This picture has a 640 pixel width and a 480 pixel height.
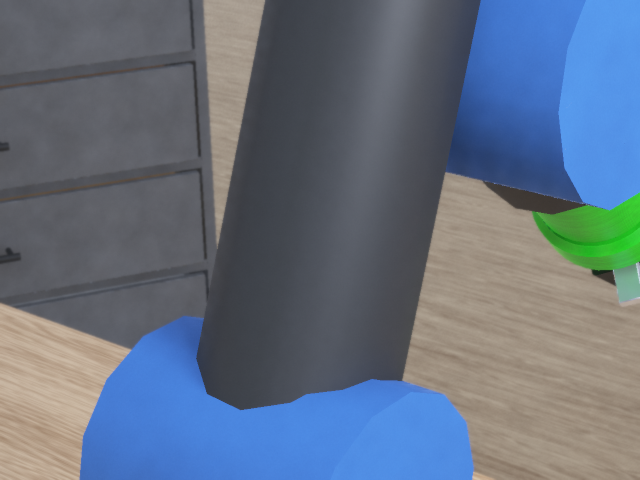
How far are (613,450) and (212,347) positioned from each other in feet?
6.36

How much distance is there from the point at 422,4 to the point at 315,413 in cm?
14.8

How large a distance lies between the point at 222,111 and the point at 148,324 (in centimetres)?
186.4

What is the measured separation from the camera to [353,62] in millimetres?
555

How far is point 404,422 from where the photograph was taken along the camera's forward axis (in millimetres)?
567

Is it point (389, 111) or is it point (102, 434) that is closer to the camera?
point (389, 111)

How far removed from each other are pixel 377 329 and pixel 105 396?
0.11 m

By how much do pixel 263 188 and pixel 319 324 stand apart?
0.173 ft

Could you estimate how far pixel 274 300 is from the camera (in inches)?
22.31

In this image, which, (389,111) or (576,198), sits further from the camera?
(576,198)

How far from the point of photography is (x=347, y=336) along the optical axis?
0.57 metres

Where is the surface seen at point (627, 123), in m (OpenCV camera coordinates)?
(0.118, -0.045, 0.610)

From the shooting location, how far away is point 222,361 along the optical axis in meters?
0.58

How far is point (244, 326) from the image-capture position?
1.879ft

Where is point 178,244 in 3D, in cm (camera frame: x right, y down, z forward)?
(-20.3, 0.6, 228.5)

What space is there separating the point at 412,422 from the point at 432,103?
0.12m

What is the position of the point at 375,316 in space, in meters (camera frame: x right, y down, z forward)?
(0.020, 0.027, 0.572)

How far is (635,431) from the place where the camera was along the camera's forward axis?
98.06 inches

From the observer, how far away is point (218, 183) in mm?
3607

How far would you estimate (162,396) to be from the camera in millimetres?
589
